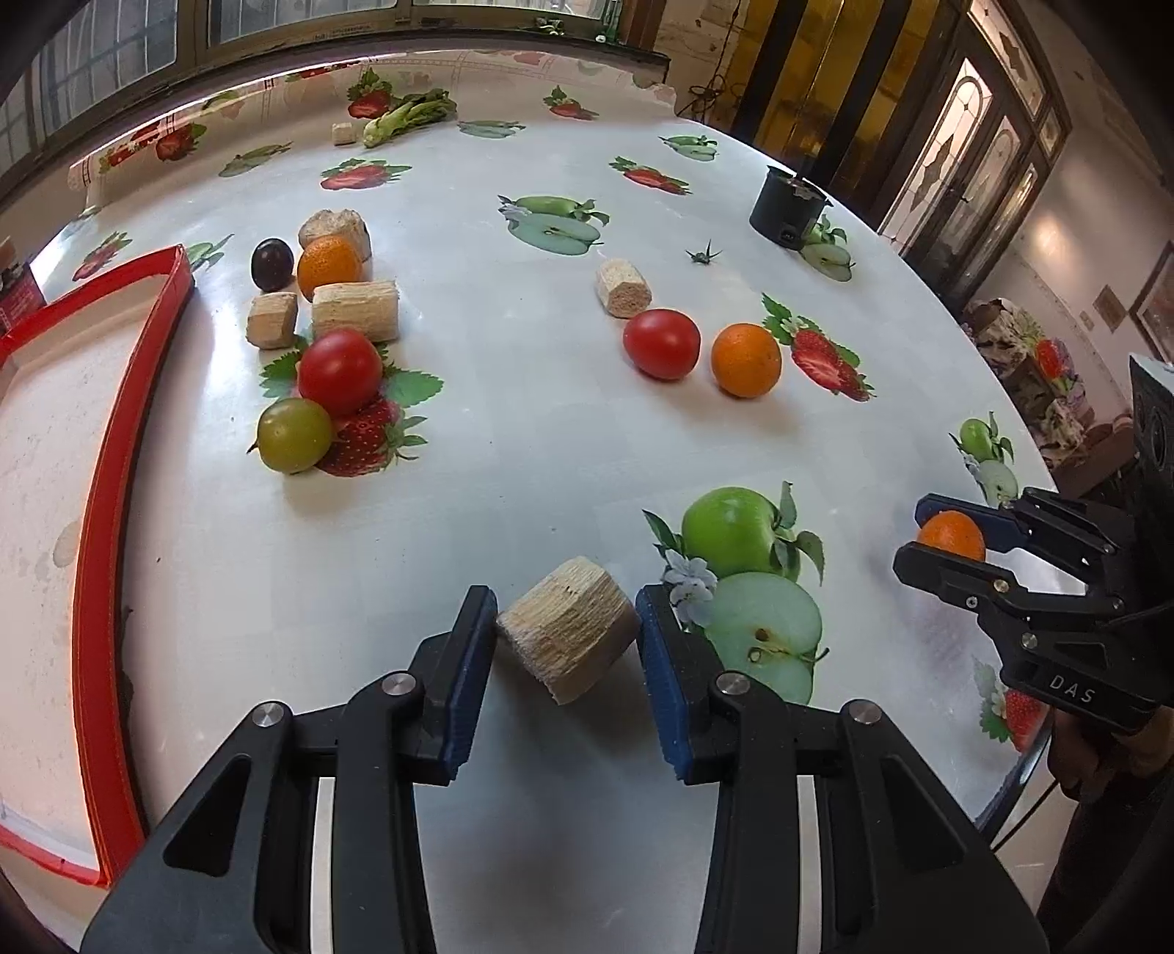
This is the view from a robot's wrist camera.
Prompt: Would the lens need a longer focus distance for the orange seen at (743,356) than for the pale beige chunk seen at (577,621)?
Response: yes

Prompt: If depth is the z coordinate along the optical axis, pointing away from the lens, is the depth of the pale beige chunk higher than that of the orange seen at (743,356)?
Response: no

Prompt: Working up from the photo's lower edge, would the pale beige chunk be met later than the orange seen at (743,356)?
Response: no

